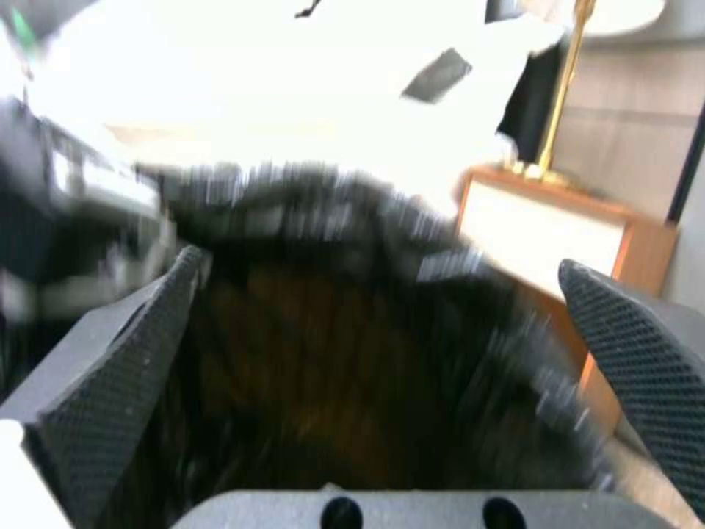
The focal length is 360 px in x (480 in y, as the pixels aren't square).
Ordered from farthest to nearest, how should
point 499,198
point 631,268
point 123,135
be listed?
point 499,198
point 631,268
point 123,135

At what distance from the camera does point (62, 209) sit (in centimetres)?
12.6

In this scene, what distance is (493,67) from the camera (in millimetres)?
1005

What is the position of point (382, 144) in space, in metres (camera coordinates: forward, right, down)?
(0.808, 0.066, -0.206)

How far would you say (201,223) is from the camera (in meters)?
0.16

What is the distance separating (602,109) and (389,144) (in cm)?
59.7

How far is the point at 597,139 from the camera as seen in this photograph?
0.95 m

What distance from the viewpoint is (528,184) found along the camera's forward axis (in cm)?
78.5

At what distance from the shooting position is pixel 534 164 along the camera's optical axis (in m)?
1.08

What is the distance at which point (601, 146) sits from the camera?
94.1 cm

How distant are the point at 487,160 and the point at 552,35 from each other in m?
0.36

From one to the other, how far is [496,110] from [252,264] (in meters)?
1.02

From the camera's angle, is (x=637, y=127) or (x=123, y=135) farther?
(x=637, y=127)

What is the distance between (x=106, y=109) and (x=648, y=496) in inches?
44.80

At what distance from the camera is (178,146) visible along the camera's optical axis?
1.929 ft

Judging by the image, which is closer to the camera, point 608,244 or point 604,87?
point 608,244

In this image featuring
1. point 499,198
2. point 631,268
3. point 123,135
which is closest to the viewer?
point 123,135

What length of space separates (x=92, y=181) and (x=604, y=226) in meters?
0.78

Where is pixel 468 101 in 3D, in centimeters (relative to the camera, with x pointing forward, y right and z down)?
(100.6, 32.3, -35.0)

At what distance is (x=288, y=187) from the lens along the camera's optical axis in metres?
0.17

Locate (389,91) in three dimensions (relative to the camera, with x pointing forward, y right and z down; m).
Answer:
(0.767, 0.077, -0.282)

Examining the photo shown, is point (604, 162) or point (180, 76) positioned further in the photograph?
point (604, 162)

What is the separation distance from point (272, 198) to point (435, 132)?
0.78 metres
